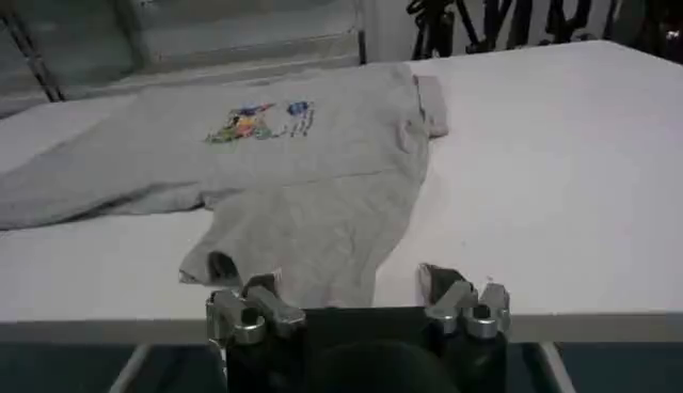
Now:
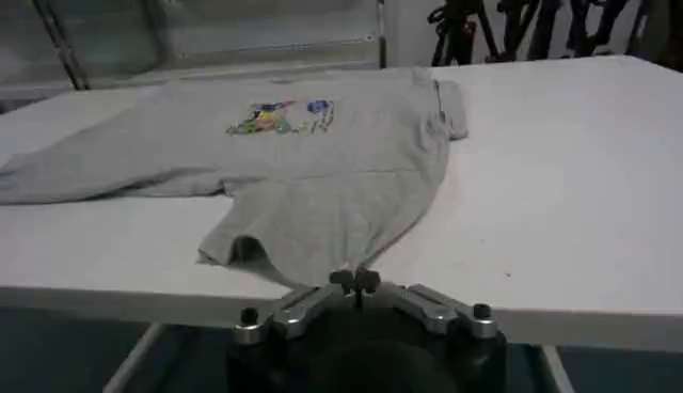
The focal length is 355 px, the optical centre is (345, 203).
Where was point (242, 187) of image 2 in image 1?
[222, 199]
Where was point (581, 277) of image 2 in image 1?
[562, 275]
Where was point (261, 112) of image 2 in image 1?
[241, 118]
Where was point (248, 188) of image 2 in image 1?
[228, 200]
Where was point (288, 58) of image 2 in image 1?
[268, 56]
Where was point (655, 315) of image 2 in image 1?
[635, 310]
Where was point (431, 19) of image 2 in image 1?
[410, 10]
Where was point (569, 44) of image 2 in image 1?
[547, 28]
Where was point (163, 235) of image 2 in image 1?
[144, 255]
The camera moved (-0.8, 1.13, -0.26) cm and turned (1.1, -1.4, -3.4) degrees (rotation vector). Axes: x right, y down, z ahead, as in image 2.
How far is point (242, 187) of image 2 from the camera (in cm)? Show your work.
Match in image 1: (222, 199)
Lens distortion: small
With the camera's turn undone = (222, 199) rotated by (-1.1, 1.4, 3.4) degrees = (232, 199)
Disparity in y = 199 - 187 = 12 px
Pixels from centre = 199 - 203 = -4 px
Depth = (focal length * move down - pixels from centre * move ahead) / disparity = (355 * 1.13 - (-4) * (-0.26)) / 12 = (401.15 - 1.04) / 12 = 400.11 / 12 = 33.3 cm
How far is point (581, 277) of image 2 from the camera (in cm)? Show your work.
Match in image 1: (562, 275)
Lens distortion: small
With the camera's turn undone = (562, 275) rotated by (-1.1, 1.4, 3.4) degrees = (570, 297)
Disparity in y = 297 - 277 = 20 px
Pixels from centre = 297 - 203 = 94 px
Depth = (focal length * move down - pixels from centre * move ahead) / disparity = (355 * 1.13 - 94 * (-0.26)) / 20 = (401.15 - (-24.44)) / 20 = 425.59 / 20 = 21.3 cm
